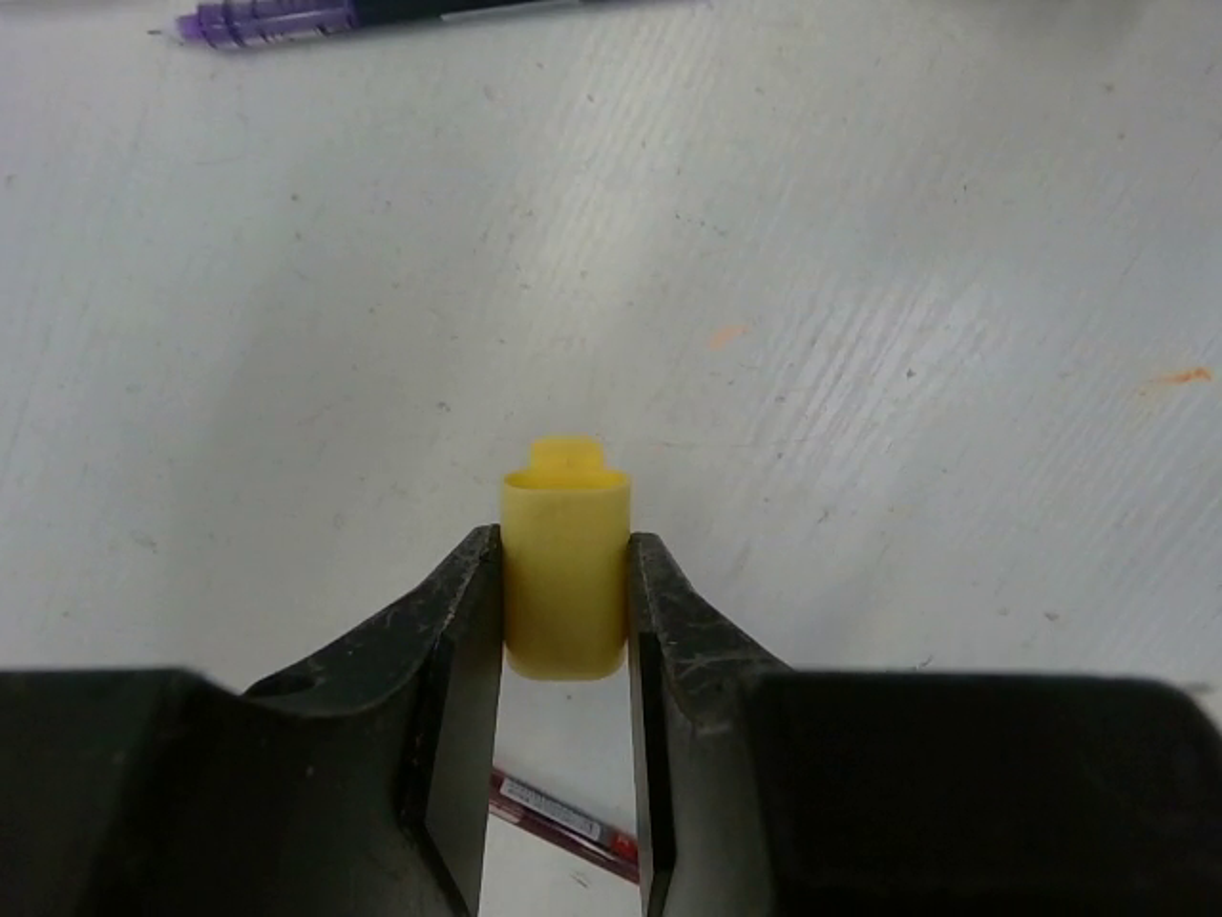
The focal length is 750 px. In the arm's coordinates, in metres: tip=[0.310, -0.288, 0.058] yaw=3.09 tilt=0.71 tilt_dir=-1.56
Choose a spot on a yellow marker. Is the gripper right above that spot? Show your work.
Yellow marker: at (562, 505)
Going straight down, the gripper lands at: (569, 549)
Offset right in the image ~ 0.000 m
Offset up in the image ~ 0.013 m
Image right, in the arm's axes = (cos(yaw), sin(yaw)) = (cos(3.09), sin(3.09)) = (-0.999, 0.052)
Image up, in the arm's axes = (-sin(yaw), cos(yaw)) = (-0.052, -0.999)
Move = offset right * image right + offset up * image up = 0.000 * (-0.999, 0.052) + 0.013 * (-0.052, -0.999) = (-0.001, -0.013) m
Target = tip + move = (0.310, -0.288) + (-0.001, -0.013) = (0.309, -0.301) m
Distance to move = sqrt((-0.001)**2 + (-0.013)**2) = 0.013 m
Lined up (within 0.02 m)? 0.013 < 0.02, so yes
